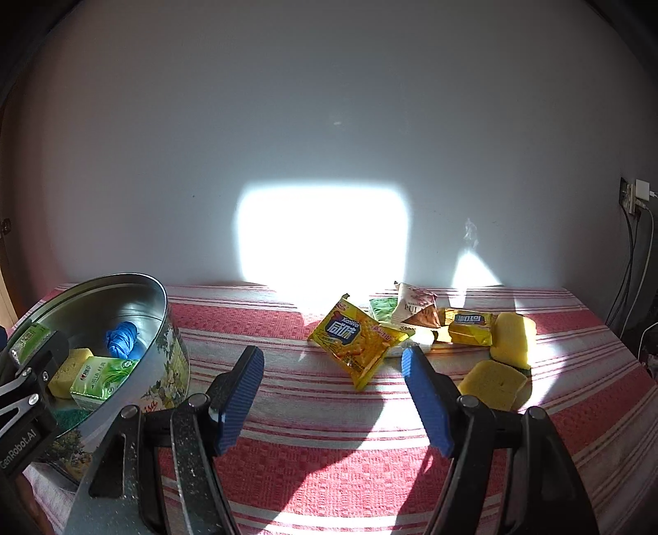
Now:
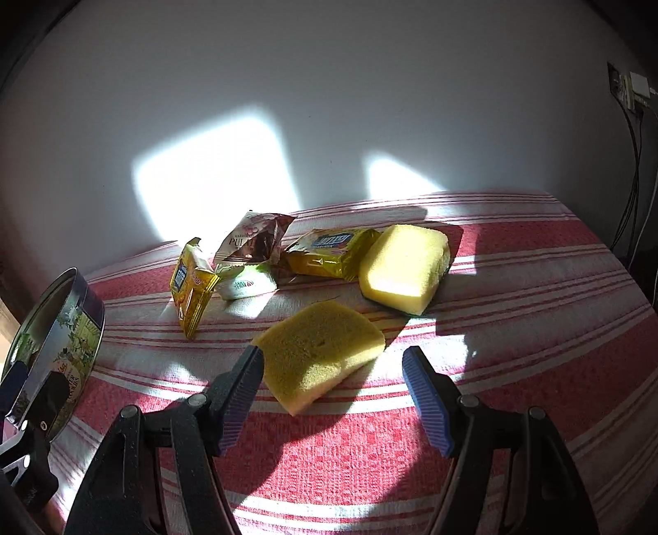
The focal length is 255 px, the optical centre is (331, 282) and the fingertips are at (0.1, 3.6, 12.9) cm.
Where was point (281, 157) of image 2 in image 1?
[401, 237]
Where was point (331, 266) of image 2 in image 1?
[480, 337]
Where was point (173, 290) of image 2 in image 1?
[328, 341]
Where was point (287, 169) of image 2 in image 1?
[406, 249]
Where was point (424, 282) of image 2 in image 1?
[531, 350]
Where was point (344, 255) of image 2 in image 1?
[489, 330]
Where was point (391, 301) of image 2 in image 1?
[513, 361]
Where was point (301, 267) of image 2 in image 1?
[454, 336]
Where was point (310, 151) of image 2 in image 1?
[424, 237]
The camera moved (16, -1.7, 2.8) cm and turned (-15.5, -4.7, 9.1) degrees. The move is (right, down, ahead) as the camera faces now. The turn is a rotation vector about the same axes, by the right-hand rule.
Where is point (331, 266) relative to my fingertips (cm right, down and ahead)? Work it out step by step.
Same point in image 1: (480, 337)
Lens distortion: too large to triangulate
Depth ≈ 17.7 cm
Right of the camera = (x - centre x) · depth / focal length = (331 - 331) · 17.7 / 255 = 0.0 cm
Down from the camera = (y - centre y) · depth / focal length = (266 - 282) · 17.7 / 255 = -1.1 cm
Offset = (right, down, depth) - fingertips = (0.0, -1.1, 17.7) - (0.1, 3.6, 12.9) = (-0.1, -4.7, 4.8) cm
Between the fingers? no
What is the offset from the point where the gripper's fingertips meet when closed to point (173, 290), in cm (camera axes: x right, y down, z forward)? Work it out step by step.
Same point in image 1: (328, 341)
Lens distortion: too large to triangulate
Depth ≈ 19.5 cm
Right of the camera ≈ -14.0 cm
Down from the camera ≈ 0.7 cm
Offset = (right, down, depth) - fingertips = (-14.0, 0.7, 19.5) - (0.1, 3.6, 12.9) = (-14.1, -2.9, 6.6) cm
Between the fingers? no
